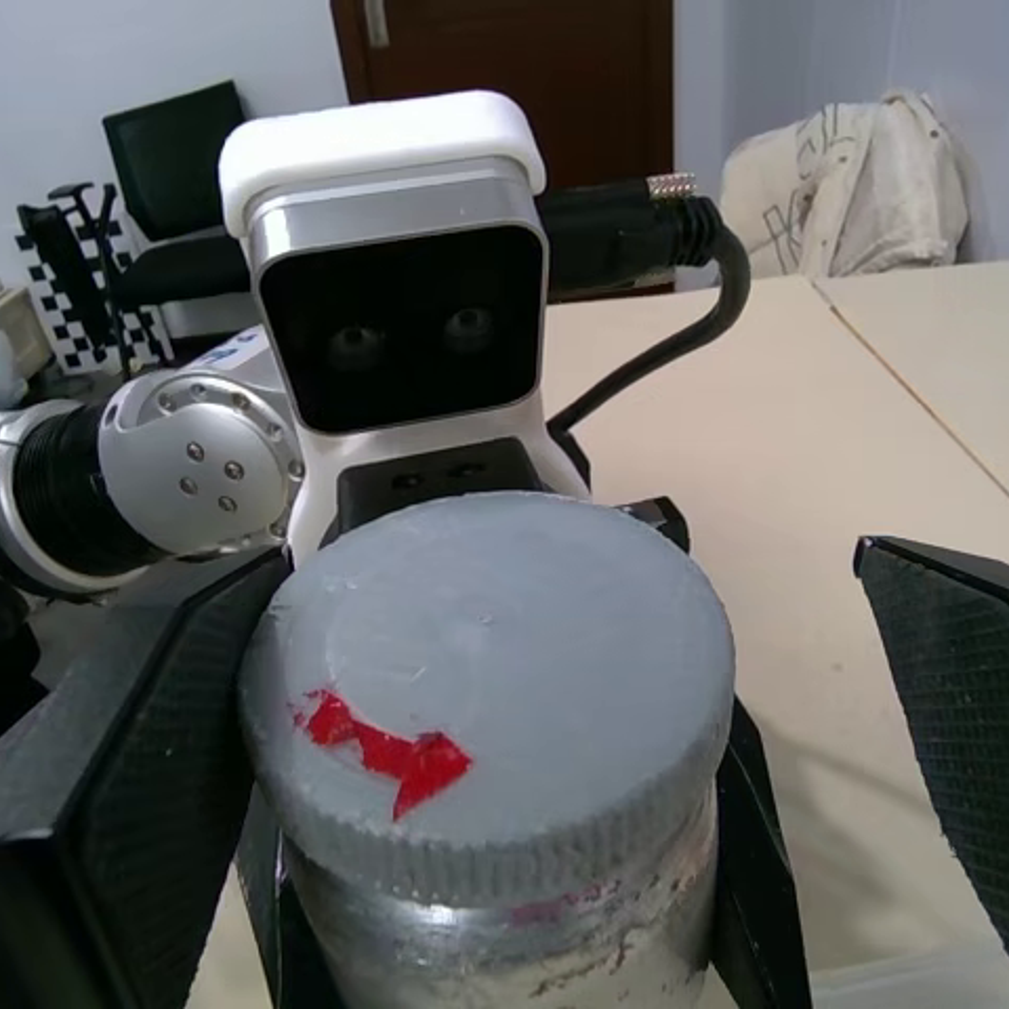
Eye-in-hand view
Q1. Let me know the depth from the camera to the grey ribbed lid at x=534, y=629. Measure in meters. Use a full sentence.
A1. The camera sees the grey ribbed lid at x=534, y=629 at a depth of 0.078 meters.

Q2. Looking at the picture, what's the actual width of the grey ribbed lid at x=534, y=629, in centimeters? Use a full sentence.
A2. To grasp the grey ribbed lid at x=534, y=629, the gripper must open about 4.5 centimeters.

